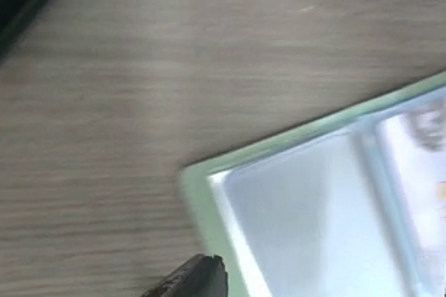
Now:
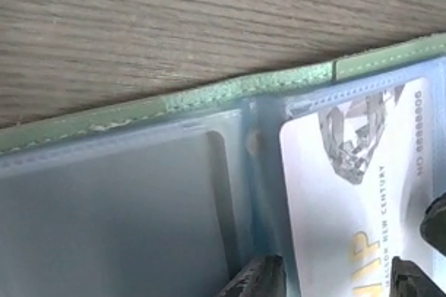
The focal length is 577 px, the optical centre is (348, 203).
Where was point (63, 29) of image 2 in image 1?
[259, 98]
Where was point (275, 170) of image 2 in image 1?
[372, 164]
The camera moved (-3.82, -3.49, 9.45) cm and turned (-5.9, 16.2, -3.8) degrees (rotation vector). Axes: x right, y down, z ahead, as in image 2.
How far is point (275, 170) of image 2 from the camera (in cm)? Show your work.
In image 1: (372, 164)
Lens distortion: small
With the camera's turn undone = (372, 164) rotated by (5.9, -16.2, 3.8) degrees = (210, 98)
Disparity in y = 98 − 170 = -72 px
Pixels from centre = 98 − 203 = -105 px
Depth = (focal length × move down − pixels from centre × move ahead) / disparity = (577 × (-3.49) − (-105) × 9.45) / (-72) = (-2013.73 − (-992.25)) / (-72) = -1021.48 / (-72) = 14.2 cm
